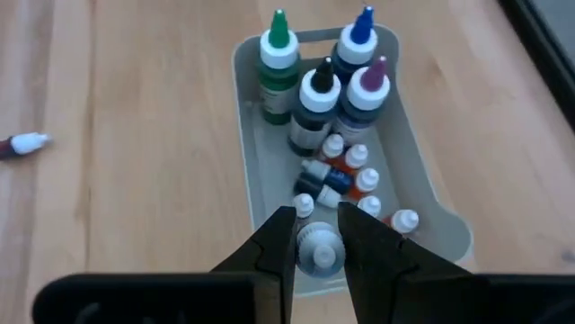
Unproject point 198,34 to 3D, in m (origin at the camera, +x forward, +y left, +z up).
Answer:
(0.330, 0.103, 0.146)

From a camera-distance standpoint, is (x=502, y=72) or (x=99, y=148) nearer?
(x=99, y=148)

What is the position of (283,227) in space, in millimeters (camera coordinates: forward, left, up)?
(82, 1, -18)

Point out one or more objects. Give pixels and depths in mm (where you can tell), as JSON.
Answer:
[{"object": "white cap", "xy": [316, 249], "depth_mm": 85}, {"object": "grey rectangular plastic tray", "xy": [254, 171]}]

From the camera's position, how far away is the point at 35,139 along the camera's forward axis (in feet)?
0.870

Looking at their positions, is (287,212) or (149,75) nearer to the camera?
(287,212)

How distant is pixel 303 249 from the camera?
0.283 feet

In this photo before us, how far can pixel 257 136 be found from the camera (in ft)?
0.939

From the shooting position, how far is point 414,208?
0.241 m

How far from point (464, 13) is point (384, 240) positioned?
0.399 m

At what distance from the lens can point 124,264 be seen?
24.4 centimetres

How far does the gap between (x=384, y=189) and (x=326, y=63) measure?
14.2cm

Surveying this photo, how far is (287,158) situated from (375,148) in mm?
87

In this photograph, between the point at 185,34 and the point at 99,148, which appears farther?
the point at 185,34

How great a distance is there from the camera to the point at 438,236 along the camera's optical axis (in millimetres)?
206

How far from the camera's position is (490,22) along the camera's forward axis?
353mm

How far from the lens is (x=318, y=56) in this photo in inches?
12.86

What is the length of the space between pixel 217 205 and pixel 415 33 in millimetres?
299
